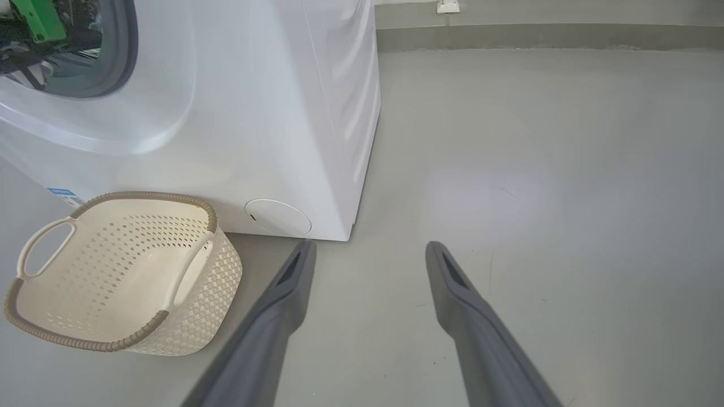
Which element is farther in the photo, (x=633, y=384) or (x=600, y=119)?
(x=600, y=119)

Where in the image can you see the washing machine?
(254, 113)

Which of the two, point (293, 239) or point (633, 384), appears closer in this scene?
point (633, 384)

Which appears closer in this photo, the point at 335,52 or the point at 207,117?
the point at 207,117

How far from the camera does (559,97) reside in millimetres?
637

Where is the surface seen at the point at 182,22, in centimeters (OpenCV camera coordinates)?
(-14.8, -14.8, 21.9)

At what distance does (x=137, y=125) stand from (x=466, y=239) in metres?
0.485

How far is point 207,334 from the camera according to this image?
37.8 centimetres

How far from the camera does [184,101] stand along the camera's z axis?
0.917 feet

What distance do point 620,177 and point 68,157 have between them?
2.926 feet

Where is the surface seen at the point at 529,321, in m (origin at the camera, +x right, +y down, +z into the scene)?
(0.222, 0.158, 0.364)

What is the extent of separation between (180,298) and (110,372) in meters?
0.222

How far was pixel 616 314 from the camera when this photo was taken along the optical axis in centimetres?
35.3

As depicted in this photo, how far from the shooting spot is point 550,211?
46.0 centimetres

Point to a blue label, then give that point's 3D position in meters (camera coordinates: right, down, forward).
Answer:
[65, 193], at (-0.528, -0.018, 0.467)

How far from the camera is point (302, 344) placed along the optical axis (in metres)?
0.385

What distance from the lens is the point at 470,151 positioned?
56.8cm

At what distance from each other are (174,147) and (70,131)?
0.177 meters

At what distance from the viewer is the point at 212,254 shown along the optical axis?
36.0 centimetres

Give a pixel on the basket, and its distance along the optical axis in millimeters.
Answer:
(113,271), 472 millimeters
